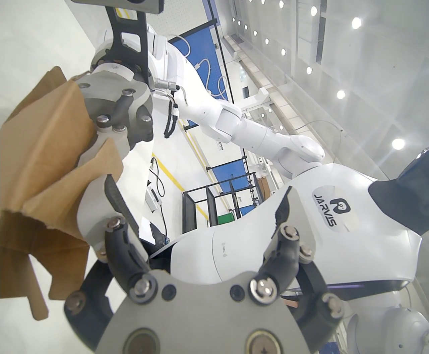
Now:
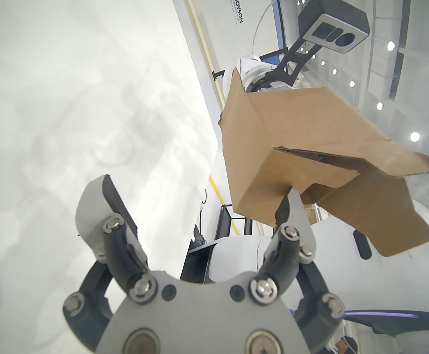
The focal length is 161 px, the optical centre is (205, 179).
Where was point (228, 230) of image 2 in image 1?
[194, 214]
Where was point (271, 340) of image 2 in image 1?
on the gripper
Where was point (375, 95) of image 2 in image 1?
[304, 60]
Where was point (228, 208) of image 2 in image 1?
[189, 193]
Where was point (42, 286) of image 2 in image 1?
out of view
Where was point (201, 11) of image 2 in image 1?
out of view
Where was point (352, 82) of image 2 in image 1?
[283, 50]
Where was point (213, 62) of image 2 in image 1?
hidden
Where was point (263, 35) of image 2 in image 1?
[190, 6]
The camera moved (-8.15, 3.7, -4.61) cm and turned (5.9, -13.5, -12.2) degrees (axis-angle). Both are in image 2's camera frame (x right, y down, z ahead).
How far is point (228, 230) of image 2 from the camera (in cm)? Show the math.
Same point in image 1: (194, 214)
Lens distortion: small
Corrected for the turn = (194, 214) rotated by (-5.9, 13.5, 12.2) degrees = (223, 233)
Parallax in x = 223 - 228 = -5 px, too small to triangulate
Depth: about 234.5 cm
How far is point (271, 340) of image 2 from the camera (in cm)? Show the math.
Same point in image 1: it moves with the camera, so can't triangulate
Depth: about 4.5 cm
